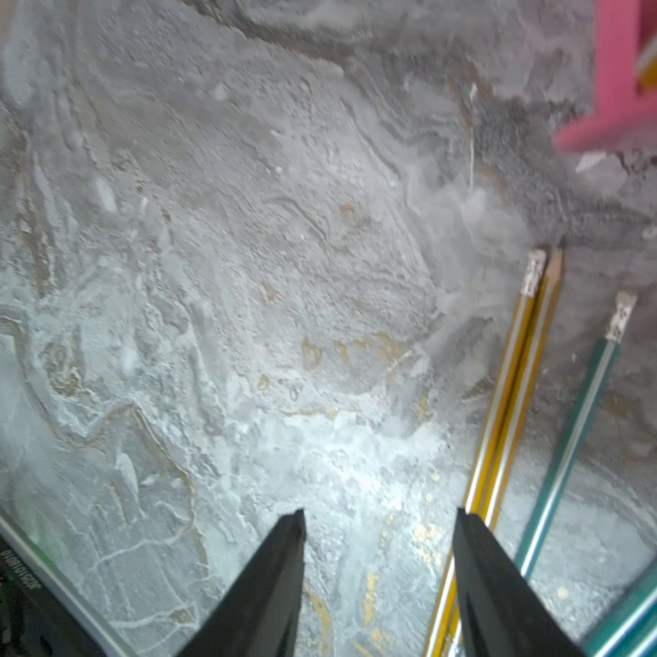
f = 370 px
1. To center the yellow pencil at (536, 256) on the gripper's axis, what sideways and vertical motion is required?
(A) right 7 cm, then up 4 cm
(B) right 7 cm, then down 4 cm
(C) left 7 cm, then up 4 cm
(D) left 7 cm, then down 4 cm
(A)
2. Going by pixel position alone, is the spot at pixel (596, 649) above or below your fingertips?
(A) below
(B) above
(A)
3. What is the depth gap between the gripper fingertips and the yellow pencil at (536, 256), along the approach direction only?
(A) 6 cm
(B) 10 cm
(B)
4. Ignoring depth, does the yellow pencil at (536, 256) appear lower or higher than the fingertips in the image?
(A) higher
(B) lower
(A)
